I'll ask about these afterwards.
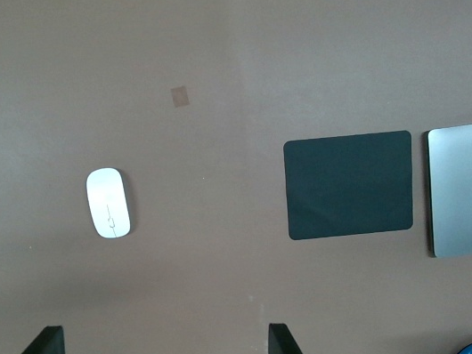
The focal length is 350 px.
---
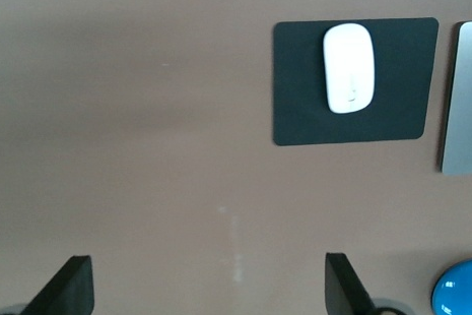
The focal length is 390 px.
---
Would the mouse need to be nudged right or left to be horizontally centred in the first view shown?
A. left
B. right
B.

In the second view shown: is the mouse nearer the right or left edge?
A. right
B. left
A.

